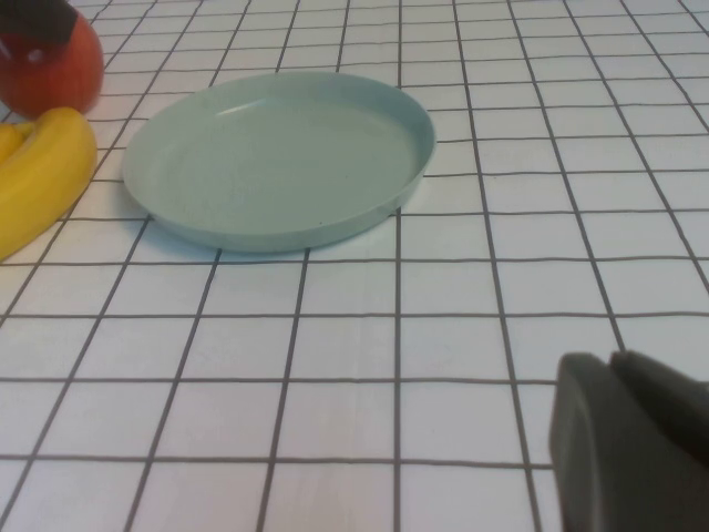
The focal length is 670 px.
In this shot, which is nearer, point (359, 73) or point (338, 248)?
point (338, 248)

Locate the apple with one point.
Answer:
(50, 67)

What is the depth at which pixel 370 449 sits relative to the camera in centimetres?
26.0

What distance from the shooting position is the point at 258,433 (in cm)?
26.9

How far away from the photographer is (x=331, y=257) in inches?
13.78

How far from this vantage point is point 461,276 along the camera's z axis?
0.334m

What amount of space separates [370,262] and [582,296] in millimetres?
104

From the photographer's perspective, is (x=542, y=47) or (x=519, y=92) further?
(x=542, y=47)

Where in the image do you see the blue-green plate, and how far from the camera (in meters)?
[278, 155], 0.424 meters

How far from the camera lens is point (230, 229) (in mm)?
369

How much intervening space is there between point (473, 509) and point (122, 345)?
172mm

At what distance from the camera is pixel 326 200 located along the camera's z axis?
15.17 inches

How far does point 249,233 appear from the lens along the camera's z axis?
13.25 inches

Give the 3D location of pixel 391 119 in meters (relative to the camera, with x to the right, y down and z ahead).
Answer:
(0.026, -0.106, 0.442)

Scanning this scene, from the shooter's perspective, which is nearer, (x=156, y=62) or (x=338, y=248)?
(x=338, y=248)

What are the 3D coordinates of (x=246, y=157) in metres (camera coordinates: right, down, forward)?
(-0.067, -0.077, 0.424)

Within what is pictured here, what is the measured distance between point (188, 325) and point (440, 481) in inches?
5.52

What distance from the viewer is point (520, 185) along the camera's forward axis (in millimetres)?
391

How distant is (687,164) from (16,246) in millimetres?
381
